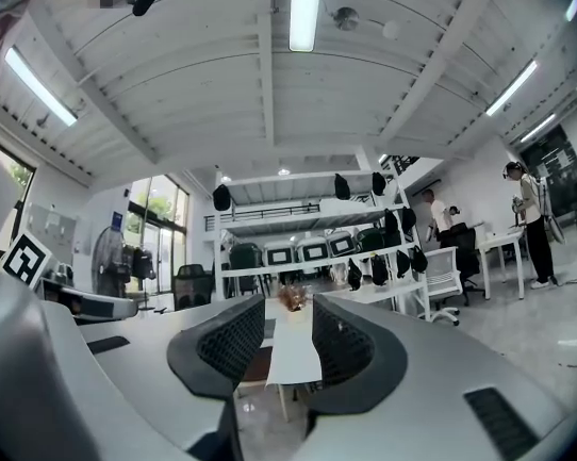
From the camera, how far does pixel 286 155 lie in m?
2.23

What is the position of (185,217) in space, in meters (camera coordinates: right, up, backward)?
(-4.232, 0.476, -5.914)

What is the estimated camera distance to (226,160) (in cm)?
214.0

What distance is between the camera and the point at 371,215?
1690mm

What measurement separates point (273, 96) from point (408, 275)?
280.8 cm

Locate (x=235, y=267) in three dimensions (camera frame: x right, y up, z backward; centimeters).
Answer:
(-49.5, -35.7, -146.4)

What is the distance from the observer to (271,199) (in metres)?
2.04

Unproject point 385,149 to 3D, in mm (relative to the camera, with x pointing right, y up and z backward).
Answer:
(1724, 1391, -2375)

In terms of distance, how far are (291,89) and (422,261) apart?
2.35 m

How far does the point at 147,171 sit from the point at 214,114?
161.0cm

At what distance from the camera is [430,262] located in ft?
4.71

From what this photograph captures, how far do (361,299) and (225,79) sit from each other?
257.6 cm

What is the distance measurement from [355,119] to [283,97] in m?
1.15

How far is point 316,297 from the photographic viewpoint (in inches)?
3.96

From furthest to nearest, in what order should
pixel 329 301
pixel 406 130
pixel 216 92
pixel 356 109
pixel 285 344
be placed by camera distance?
pixel 406 130 → pixel 356 109 → pixel 216 92 → pixel 285 344 → pixel 329 301

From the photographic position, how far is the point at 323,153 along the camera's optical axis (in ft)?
7.64

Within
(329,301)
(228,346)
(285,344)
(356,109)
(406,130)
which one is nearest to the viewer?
(228,346)

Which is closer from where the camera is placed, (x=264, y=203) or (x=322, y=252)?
(x=322, y=252)

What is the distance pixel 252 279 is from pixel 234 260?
120.3cm

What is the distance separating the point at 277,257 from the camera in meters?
1.51

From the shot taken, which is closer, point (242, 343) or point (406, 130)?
point (242, 343)

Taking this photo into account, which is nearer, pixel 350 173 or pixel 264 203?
pixel 350 173

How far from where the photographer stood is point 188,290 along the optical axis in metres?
1.66
